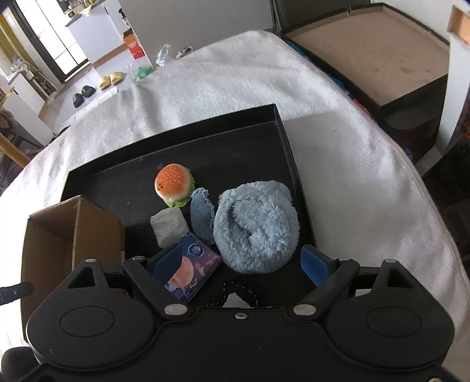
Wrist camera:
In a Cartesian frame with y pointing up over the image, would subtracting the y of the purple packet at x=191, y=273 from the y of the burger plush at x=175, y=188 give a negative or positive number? positive
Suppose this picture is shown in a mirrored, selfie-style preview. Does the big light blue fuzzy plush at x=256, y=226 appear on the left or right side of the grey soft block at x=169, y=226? left
